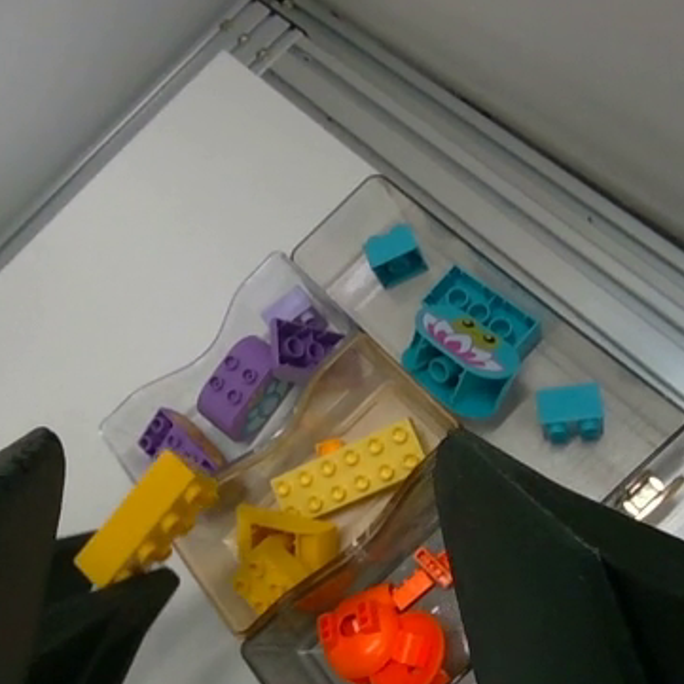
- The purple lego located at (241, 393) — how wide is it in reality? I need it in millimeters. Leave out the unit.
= 46
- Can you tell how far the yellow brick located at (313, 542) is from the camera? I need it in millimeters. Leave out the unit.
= 415
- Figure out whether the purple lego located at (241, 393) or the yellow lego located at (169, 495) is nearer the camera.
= yellow lego
